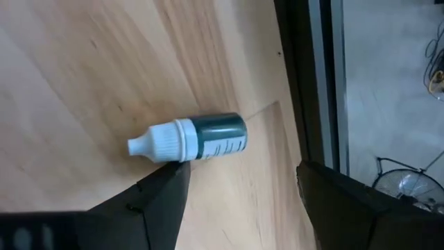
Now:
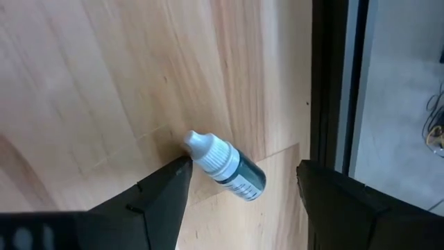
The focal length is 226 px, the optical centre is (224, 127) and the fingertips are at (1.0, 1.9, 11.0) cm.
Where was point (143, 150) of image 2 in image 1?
[91, 132]
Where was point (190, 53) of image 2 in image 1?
[117, 8]
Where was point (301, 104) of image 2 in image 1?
[272, 56]
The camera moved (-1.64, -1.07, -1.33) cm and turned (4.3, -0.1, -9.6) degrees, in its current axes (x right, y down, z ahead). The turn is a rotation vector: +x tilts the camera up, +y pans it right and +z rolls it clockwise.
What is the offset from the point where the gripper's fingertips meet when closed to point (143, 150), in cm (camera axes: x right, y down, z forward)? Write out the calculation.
Same point in image 1: (91, 132)
Lens distortion: small
With the camera's turn undone = (91, 132) rotated by (-4.3, 0.1, 9.6) degrees = (91, 127)
Parallax in x = 91 - 143 = -52 px
Pixels from centre = 91 - 224 = -133 px
Depth = (focal length · move right - pixels from centre · move ahead) / parallax = (226 · (-1.64) - (-133) · (-1.33)) / (-52) = (-370.64 - 176.89) / (-52) = -547.53 / (-52) = 10.5 cm
Right of the camera = (x - centre x) · depth / focal length = (143 - 224) · 10.5 / 226 = -3.8 cm
Down from the camera = (y - centre y) · depth / focal length = (150 - 127) · 10.5 / 226 = 1.1 cm
Offset = (right, down, depth) - fingertips = (-3.8, 1.1, 10.5) - (1.0, 1.9, 11.0) = (-4.8, -0.8, -0.5) cm
Would closing now pinch that exact spot? maybe
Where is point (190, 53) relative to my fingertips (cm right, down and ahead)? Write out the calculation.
Same point in image 1: (117, 8)
Lens distortion: small
With the camera's turn undone = (117, 8) rotated by (-4.3, 0.1, 9.6) degrees = (141, 14)
Parallax in x = 141 - 190 = -49 px
Pixels from centre = 141 - 224 = -83 px
Depth = (focal length · move right - pixels from centre · move ahead) / parallax = (226 · (-1.64) - (-83) · (-1.33)) / (-49) = (-370.64 - 110.39) / (-49) = -481.03 / (-49) = 9.8 cm
Right of the camera = (x - centre x) · depth / focal length = (190 - 224) · 9.8 / 226 = -1.5 cm
Down from the camera = (y - centre y) · depth / focal length = (53 - 127) · 9.8 / 226 = -3.2 cm
Offset = (right, down, depth) - fingertips = (-1.5, -3.2, 9.8) - (1.0, 1.9, 11.0) = (-2.5, -5.1, -1.2) cm
Would closing now pinch that exact spot? no
